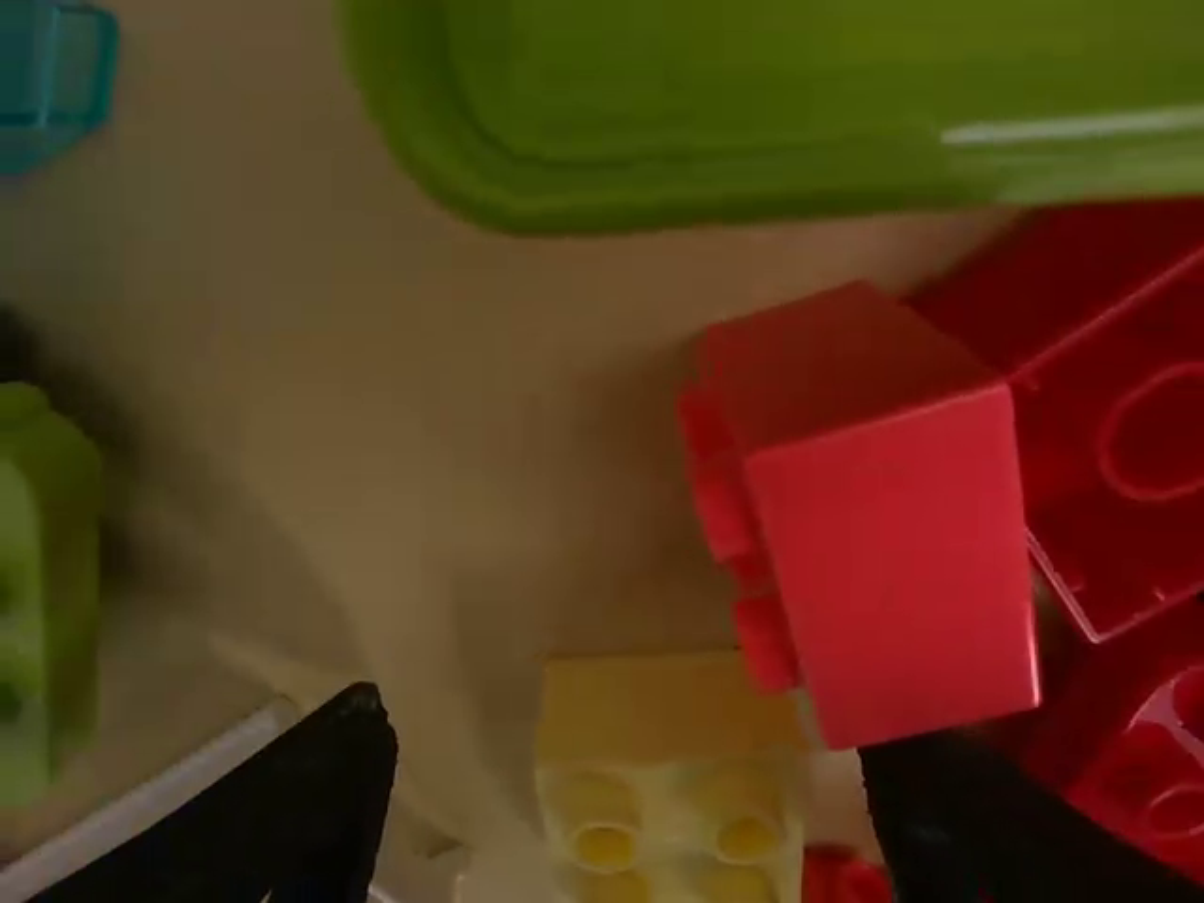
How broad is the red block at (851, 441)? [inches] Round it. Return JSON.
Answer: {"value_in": 1}
